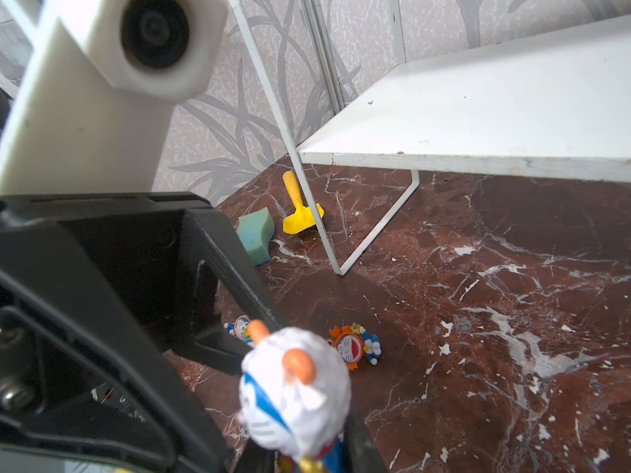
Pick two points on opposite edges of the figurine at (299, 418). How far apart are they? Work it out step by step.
Physical size ≈ 2.6 cm
Opposite edges: (239, 416), (344, 421)
Size in pixels = sqrt((344 - 239)^2 + (421 - 416)^2) = 105 px
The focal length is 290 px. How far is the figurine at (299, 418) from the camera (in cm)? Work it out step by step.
Distance = focal length * physical size / size in pixels = 290 * 2.6 / 105 = 7.2 cm
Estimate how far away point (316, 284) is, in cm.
38.8
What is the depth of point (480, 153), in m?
0.167
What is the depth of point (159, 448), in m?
0.075
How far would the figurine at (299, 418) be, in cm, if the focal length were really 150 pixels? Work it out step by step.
Distance = focal length * physical size / size in pixels = 150 * 2.6 / 105 = 3.7 cm
